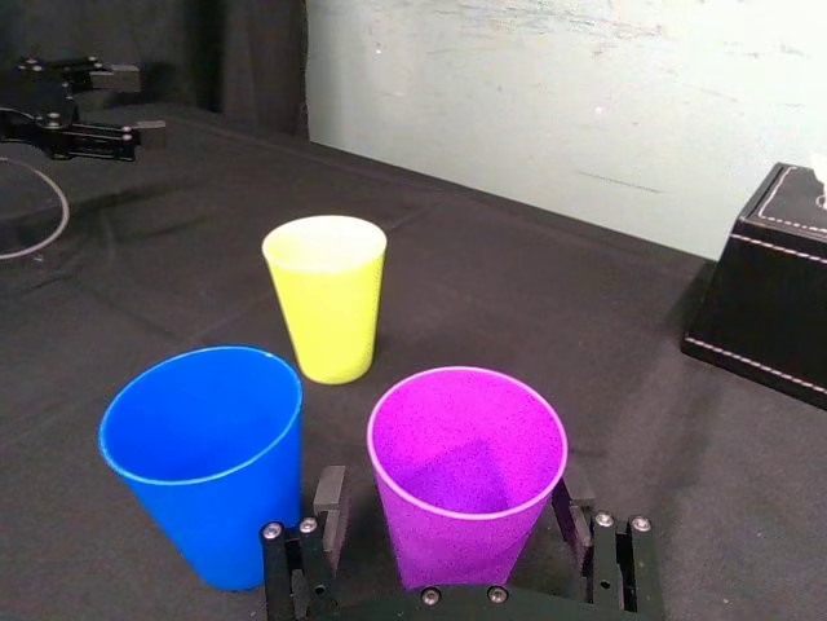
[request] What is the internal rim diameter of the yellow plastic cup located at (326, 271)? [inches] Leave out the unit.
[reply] 2
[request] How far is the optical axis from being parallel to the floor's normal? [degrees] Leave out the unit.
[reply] 55
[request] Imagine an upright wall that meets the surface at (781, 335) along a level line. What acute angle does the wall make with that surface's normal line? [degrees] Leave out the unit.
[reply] 89
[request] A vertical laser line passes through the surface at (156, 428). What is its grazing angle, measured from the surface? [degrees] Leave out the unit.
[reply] 6
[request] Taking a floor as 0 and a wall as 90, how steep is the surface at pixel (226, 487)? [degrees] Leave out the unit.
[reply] 84
